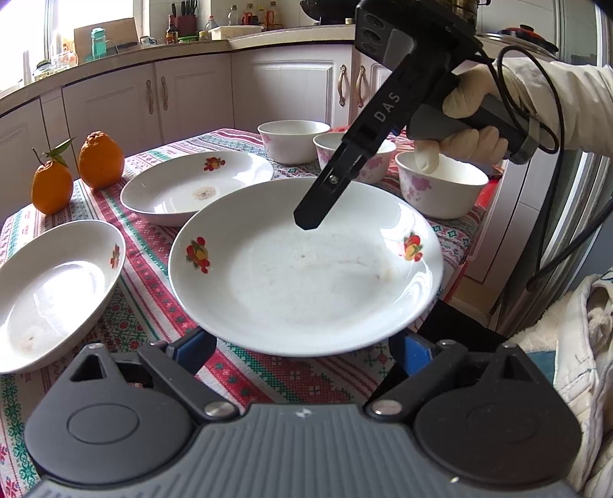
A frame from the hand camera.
Looking through the camera, the point at (522,374) is about 2.7 in away.
The camera sees the point at (276,223) at a depth of 8.9 in.
The point at (229,173) and the point at (490,125) sit about 12.3 in from each other.
The point at (490,125) lies at roughly 6.7 in from the camera.
From the viewpoint of this photo, the point at (467,332) is 12.5 in away.
For the point at (336,125) versus the point at (229,173), the deeper object is the point at (336,125).
The point at (276,223) and the point at (336,125) are 31.9 in apart.
Along the camera's viewing axis, the point at (487,370) is 2.8 in out.
